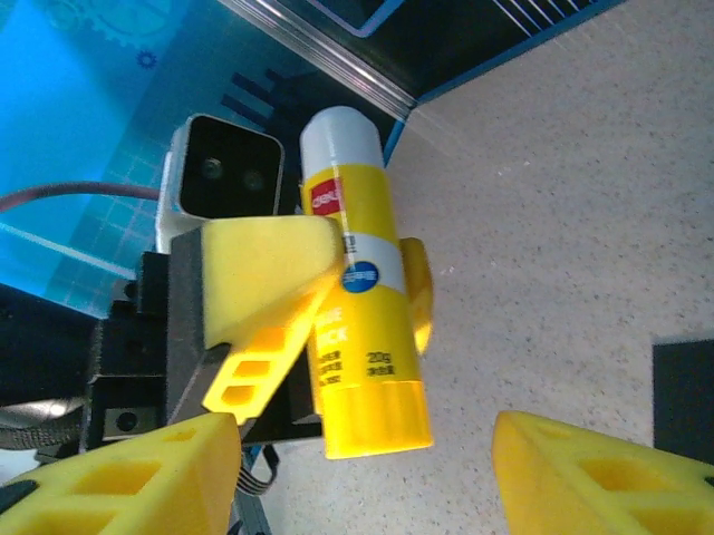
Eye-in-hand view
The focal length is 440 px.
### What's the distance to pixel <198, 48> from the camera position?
72.3 centimeters

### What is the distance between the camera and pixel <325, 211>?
11.2 centimeters

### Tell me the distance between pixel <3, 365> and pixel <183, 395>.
11.9 centimeters

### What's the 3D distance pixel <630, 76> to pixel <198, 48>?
64.5 centimeters

